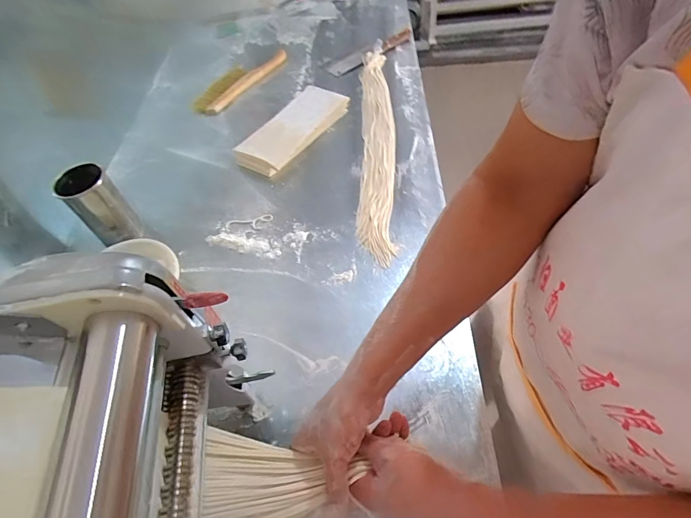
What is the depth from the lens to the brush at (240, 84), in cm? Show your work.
Edges: (198, 112), (281, 49)
Physical span across the line of sight ≈ 29.9 cm
Span in pixels = √((281 − 198)² + (112 − 49)²) = 104 px
Focal length ≈ 400 px
Distance from the camera = focal length × physical span / span in pixels = 400 × 29.9 / 104 = 115.0 cm
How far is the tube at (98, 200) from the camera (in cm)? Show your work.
Edges: (66, 169), (136, 238)
Physical span across the line of sight ≈ 19.2 cm
Span in pixels = √((136 − 66)² + (238 − 169)²) = 98 px
Distance from the camera = focal length × physical span / span in pixels = 400 × 19.2 / 98 = 78.4 cm
